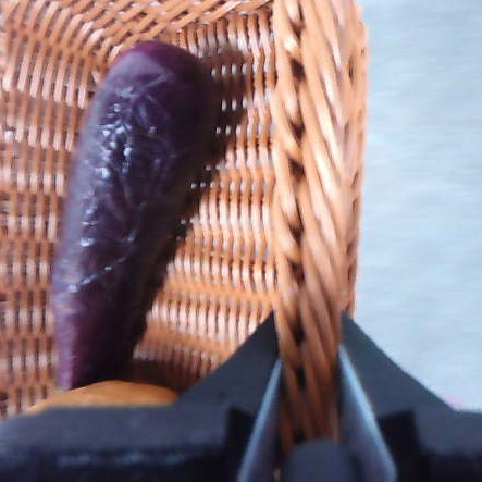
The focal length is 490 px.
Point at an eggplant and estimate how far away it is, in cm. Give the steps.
Position in the image: (133, 198)
Endpoints: (56, 356), (191, 54)
Apparent size = √((191 - 56)² + (356 - 54)²) = 331 px
Real size ≈ 13.9 cm
Distance = focal length × real size / apparent size = 490 × 13.9 / 331 = 20.6 cm
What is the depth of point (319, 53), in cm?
10.3
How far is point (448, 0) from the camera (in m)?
0.346
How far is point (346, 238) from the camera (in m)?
0.106
